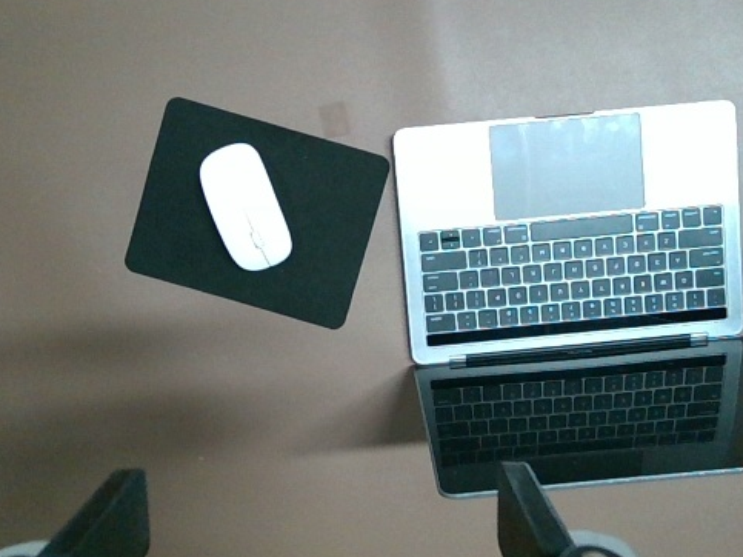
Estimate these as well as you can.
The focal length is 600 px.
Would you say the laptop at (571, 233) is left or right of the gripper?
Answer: right
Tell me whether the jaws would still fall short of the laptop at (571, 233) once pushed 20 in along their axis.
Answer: no
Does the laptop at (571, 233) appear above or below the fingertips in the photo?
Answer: above
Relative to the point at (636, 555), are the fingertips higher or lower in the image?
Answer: higher
